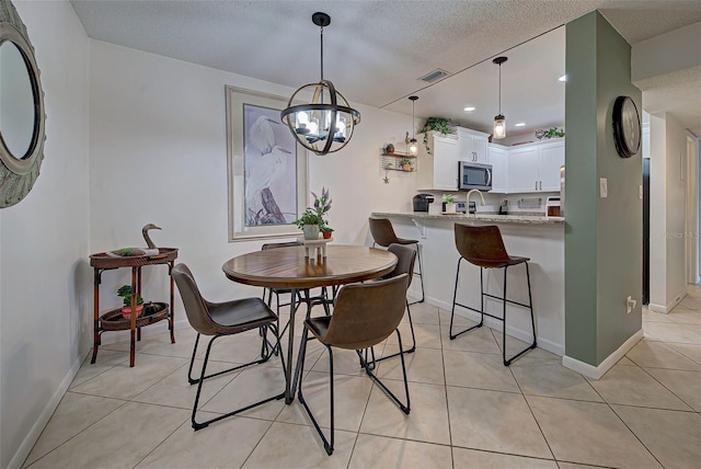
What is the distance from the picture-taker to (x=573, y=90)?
206cm

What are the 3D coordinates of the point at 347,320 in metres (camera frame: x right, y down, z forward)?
(-0.01, 0.38, 1.37)

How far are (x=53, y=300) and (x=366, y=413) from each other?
189 centimetres

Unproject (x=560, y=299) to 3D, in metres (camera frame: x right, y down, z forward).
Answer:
(1.55, 0.48, 2.28)

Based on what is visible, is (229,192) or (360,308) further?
(229,192)

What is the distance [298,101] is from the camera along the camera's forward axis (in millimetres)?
3480

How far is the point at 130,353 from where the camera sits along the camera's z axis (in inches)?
86.7

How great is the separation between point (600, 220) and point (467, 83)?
2.11 meters

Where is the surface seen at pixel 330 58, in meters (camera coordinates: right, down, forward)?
(-0.18, -1.58, 2.76)

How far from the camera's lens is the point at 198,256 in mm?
2965

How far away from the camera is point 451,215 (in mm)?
3139

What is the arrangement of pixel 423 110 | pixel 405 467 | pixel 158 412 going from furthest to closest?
pixel 423 110, pixel 158 412, pixel 405 467

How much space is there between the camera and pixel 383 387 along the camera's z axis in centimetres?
184

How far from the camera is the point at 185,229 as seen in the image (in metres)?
2.88

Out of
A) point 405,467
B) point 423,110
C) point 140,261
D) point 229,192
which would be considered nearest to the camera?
point 405,467

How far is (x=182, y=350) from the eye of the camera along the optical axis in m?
2.47

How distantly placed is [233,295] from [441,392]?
2231mm

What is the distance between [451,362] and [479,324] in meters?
0.80

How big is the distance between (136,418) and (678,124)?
551 cm

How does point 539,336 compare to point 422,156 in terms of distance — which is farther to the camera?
point 422,156

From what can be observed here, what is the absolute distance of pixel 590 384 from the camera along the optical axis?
1.93m

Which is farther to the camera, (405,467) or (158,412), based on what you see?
(158,412)

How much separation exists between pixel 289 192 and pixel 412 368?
2222mm
